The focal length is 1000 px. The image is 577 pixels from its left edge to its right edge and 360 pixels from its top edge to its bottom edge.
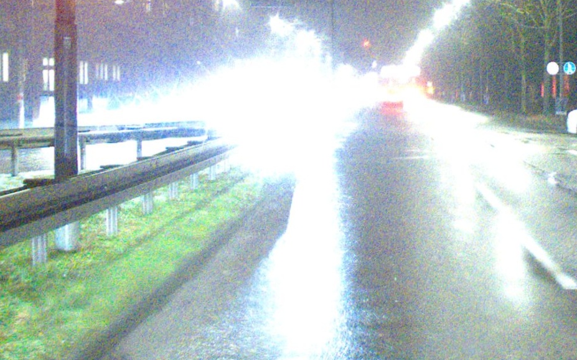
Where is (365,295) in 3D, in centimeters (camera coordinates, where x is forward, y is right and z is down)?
(788, 60, 85)

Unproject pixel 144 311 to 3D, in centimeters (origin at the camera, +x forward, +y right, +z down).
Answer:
(696, -95, 83)

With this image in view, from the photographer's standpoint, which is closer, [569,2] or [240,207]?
[240,207]

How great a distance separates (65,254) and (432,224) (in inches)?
188

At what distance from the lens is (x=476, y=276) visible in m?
8.70

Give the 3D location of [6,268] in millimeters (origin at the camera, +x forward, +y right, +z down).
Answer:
(7813, -2051, 606)

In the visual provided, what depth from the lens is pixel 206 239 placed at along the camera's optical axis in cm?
1006

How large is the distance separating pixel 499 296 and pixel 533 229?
12.6 feet

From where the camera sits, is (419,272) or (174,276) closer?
(174,276)

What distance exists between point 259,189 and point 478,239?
14.3 feet

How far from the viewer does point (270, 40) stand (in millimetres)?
41837

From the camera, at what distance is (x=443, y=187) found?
54.6 feet

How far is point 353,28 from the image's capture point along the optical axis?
137 feet

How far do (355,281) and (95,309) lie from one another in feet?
8.54

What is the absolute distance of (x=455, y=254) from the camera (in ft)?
32.5

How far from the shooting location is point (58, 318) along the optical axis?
6237 millimetres

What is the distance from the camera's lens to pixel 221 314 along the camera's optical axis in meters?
7.43

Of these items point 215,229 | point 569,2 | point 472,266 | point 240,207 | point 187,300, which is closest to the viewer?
point 187,300

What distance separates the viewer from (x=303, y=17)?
41.8 meters

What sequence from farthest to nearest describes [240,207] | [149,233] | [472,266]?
[240,207]
[149,233]
[472,266]

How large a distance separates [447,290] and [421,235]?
9.75 ft

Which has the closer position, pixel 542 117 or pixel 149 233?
pixel 149 233

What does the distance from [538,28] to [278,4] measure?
1481cm
